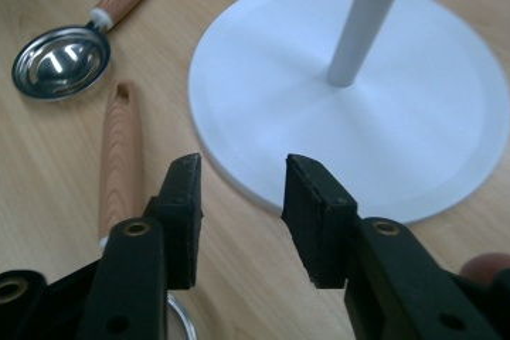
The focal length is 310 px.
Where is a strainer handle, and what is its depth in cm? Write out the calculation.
Pixel: (119, 150)
Edge pixels: (101, 159), (144, 160)
Apparent span = √((144 - 101)² + (160 - 159)²) = 43 px
Real span ≈ 2.5 cm
Depth = focal length · real span / apparent span = 310 · 2.5 / 43 = 18.0 cm
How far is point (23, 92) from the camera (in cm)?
21.7
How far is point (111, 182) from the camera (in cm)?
17.8
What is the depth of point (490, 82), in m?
0.20
